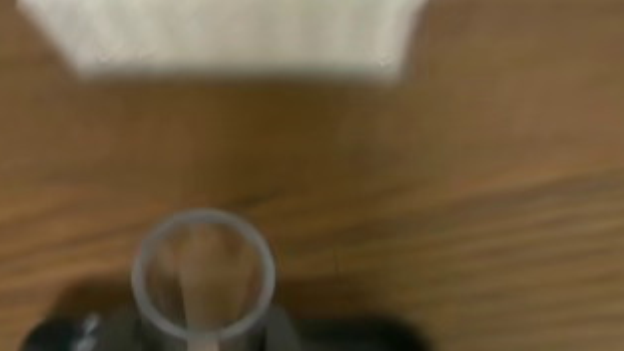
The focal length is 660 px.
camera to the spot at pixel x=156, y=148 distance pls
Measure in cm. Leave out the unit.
35.3

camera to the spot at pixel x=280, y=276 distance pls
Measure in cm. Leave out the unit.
33.4

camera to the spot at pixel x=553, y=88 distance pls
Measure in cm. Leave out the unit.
36.3

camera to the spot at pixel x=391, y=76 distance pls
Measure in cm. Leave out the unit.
36.4

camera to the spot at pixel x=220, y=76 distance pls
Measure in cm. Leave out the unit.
36.5

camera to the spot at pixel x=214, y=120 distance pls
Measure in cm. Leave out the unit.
35.8

